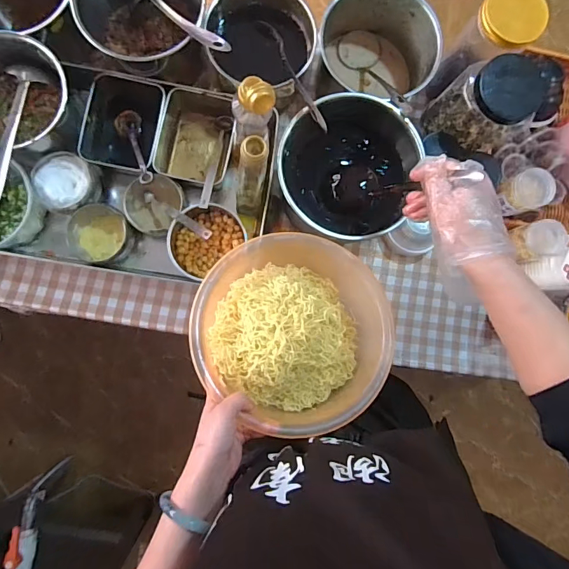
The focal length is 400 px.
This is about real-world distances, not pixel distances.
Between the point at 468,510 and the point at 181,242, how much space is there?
0.47 m

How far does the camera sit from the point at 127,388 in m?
1.30

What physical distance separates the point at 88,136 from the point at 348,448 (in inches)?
20.83

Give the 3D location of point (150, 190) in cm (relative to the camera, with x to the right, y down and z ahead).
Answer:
(-20.3, -14.3, 60.4)

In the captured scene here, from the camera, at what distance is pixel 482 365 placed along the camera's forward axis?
0.65m

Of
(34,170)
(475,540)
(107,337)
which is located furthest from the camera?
(107,337)

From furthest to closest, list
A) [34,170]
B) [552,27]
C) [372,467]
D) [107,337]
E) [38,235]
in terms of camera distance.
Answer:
[552,27] > [107,337] > [38,235] > [34,170] > [372,467]

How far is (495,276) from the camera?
370mm

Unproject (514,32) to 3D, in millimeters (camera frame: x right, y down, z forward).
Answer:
(284, -312, 487)

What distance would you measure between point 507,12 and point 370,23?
0.714ft

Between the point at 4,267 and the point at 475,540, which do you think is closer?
the point at 475,540

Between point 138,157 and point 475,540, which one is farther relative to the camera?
point 138,157

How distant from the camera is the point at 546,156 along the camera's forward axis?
622 millimetres

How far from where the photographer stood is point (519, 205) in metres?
0.58

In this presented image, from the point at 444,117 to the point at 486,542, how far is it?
1.711 ft

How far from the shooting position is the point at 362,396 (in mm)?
478

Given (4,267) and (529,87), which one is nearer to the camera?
(529,87)

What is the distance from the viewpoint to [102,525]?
1220 millimetres

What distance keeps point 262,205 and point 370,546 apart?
44.0cm

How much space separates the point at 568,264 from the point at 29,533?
3.788 feet

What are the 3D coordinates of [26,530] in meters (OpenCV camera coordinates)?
(-0.559, 0.531, 0.886)

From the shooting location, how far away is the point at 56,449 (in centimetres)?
123.5

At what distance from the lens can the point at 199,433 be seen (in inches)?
16.69
